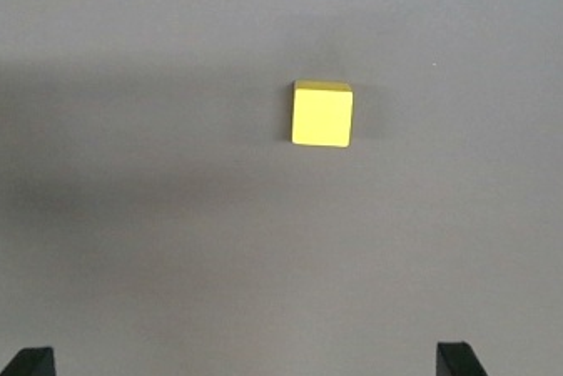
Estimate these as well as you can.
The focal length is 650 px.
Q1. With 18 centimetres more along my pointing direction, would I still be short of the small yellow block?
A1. yes

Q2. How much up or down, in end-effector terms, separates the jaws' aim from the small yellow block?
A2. 2.7 centimetres up

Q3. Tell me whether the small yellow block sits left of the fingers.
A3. no

